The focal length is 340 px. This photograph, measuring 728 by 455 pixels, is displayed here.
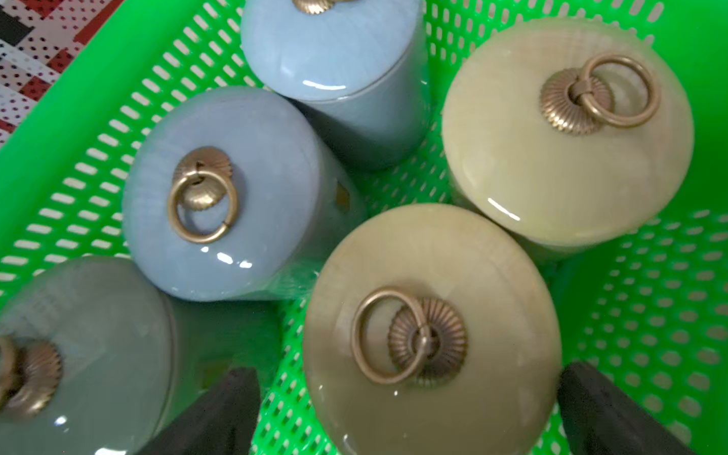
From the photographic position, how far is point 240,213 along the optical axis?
0.406 ft

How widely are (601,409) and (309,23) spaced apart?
146 millimetres

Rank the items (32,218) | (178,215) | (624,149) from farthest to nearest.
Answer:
(32,218)
(178,215)
(624,149)

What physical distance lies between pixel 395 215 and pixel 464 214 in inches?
0.88

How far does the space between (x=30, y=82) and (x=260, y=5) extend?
30.5 centimetres

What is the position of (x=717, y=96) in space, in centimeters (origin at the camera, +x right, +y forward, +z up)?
(13.0, 10.7, 4.4)

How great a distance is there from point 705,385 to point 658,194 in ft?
0.168

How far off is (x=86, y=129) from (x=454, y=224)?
0.525 ft

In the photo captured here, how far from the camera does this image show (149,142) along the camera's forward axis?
0.143 meters

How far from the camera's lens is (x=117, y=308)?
0.129 metres

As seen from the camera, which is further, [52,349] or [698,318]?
[52,349]

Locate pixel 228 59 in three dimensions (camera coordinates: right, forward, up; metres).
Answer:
(-0.071, 0.183, 0.084)

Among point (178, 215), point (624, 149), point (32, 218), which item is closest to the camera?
point (624, 149)

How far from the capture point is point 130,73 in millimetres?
157

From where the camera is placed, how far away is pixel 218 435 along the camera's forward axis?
0.089 meters

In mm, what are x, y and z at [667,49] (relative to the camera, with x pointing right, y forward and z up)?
(118, 114, 64)

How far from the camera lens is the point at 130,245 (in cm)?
13.8

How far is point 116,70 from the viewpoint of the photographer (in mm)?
155

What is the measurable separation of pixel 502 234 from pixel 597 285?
92 millimetres

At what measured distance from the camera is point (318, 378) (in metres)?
0.107

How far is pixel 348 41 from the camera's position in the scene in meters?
0.128

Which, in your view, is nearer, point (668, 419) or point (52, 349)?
point (668, 419)
